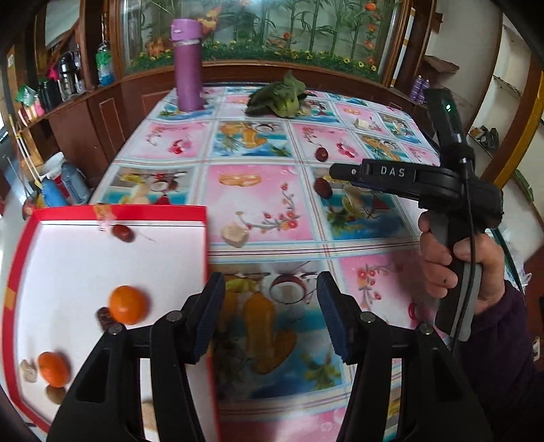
Which of pixel (159, 61) and pixel (316, 97) is at the front, depth-wise? -> pixel (316, 97)
Between pixel (227, 194) and pixel (395, 319), which is further from where the shot was taken? -> pixel (227, 194)
From the camera, how far is pixel (303, 241)? -> 220 mm
Order pixel (414, 159) and pixel (350, 260) by distance to the camera: which is closest? -> pixel (350, 260)
distance from pixel (414, 159) to pixel (159, 61)? -> 1354 mm
Please determine how far apart pixel (316, 97) and pixel (350, 260) are. -> 480 mm
Distance of pixel (227, 194) relative to pixel (303, 241)? -> 108 mm
